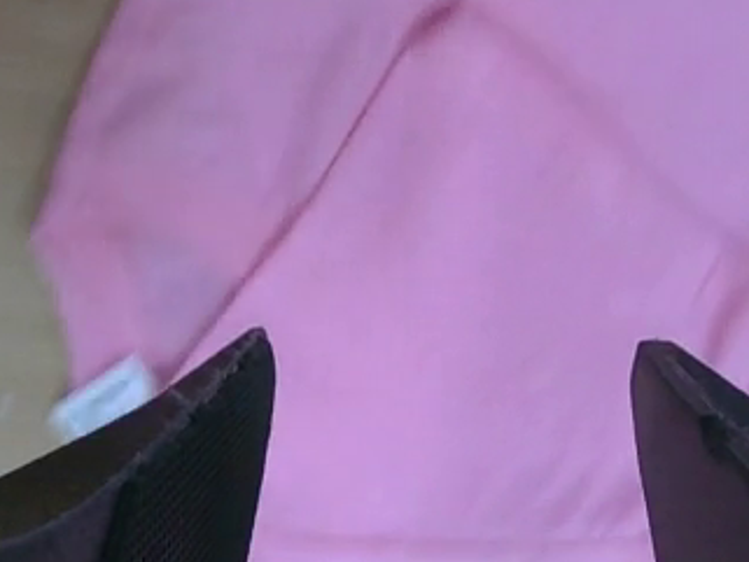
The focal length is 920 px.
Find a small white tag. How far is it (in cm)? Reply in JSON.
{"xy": [122, 385], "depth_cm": 28.5}
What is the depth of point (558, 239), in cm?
31.6
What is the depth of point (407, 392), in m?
0.31
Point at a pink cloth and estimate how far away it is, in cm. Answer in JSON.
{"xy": [512, 66], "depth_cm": 29.8}
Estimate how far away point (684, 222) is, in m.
0.33
